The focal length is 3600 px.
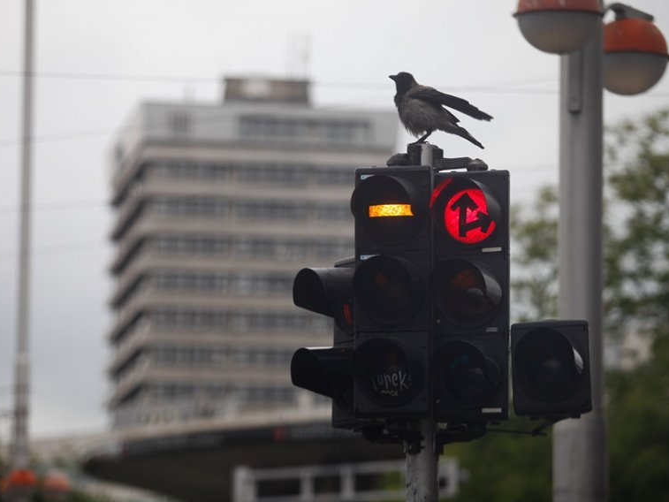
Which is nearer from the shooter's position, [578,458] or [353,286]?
[353,286]

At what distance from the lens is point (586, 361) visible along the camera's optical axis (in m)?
15.7

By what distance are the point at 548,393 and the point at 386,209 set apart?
1.09 meters

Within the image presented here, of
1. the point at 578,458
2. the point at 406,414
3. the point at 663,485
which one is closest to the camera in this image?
the point at 406,414

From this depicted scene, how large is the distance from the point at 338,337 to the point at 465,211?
4.65ft

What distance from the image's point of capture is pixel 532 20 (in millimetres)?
22378

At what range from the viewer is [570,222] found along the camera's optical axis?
2257 centimetres

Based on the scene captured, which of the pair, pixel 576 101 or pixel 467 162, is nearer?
pixel 467 162

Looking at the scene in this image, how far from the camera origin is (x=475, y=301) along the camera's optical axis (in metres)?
15.6

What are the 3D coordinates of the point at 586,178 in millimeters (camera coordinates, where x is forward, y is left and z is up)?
(22738, -1593, 455)

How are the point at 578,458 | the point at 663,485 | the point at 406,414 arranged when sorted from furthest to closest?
the point at 663,485
the point at 578,458
the point at 406,414

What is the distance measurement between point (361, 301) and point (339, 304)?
98 cm

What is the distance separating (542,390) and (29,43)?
2198 inches

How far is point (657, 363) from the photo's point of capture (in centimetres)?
7564

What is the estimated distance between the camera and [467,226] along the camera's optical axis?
15775mm

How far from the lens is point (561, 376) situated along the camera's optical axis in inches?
618

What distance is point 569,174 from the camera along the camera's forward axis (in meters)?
22.8

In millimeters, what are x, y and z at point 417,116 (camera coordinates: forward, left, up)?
(18345, -424, 688)

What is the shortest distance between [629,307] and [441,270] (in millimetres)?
64279

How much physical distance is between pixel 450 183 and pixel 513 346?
0.77 meters

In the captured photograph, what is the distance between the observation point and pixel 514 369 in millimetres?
15736

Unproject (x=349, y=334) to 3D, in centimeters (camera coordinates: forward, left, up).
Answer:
(1669, -7, -39)

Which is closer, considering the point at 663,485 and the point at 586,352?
the point at 586,352
